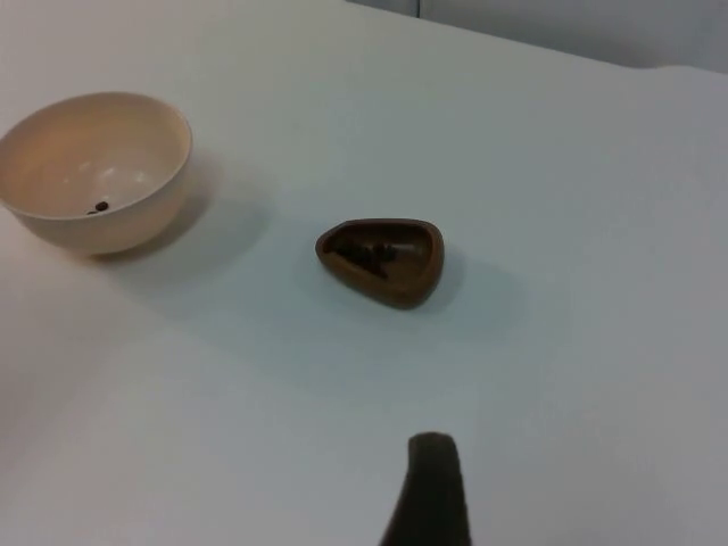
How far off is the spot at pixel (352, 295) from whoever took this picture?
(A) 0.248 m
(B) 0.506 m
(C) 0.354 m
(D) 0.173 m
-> (B) 0.506 m
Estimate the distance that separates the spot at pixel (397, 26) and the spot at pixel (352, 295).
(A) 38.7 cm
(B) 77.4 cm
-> (A) 38.7 cm
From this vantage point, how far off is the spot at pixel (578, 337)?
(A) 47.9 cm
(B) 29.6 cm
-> (A) 47.9 cm
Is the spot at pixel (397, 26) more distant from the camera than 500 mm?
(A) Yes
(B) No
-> (A) Yes
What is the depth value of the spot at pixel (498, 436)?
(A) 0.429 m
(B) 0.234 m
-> (A) 0.429 m
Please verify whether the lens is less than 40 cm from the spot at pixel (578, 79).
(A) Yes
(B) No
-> (B) No
